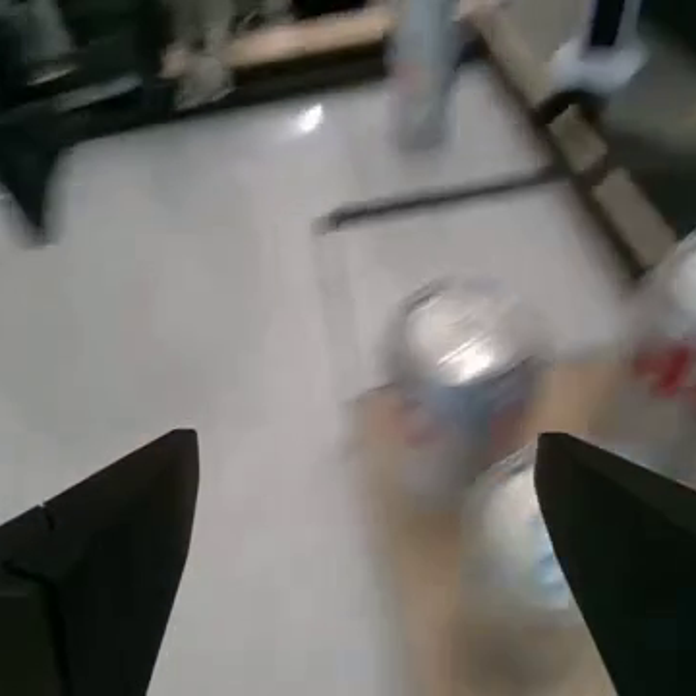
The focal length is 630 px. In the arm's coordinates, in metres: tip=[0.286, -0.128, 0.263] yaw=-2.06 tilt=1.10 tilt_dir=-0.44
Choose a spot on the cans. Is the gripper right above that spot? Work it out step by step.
Cans: at (463, 358)
Going straight down, the gripper lands: below the picture
Offset right in the picture ≈ 0.038 m
Offset up in the picture ≈ 0.102 m
Picture right, in the arm's axes = (cos(yaw), sin(yaw)) = (cos(-2.06), sin(-2.06)) = (-0.470, -0.883)
Picture up, in the arm's axes = (-sin(yaw), cos(yaw)) = (0.883, -0.470)
Move = offset right × picture right + offset up × picture up = 0.038 × (-0.470, -0.883) + 0.102 × (0.883, -0.470) = (0.072, -0.081) m
New position = tip + move = (0.286, -0.128) + (0.072, -0.081) = (0.358, -0.209) m
Length of the move = √(0.072² + (-0.081)²) = 0.108 m
Lined up (within 0.02 m)? 0.108 ≥ 0.02, so no
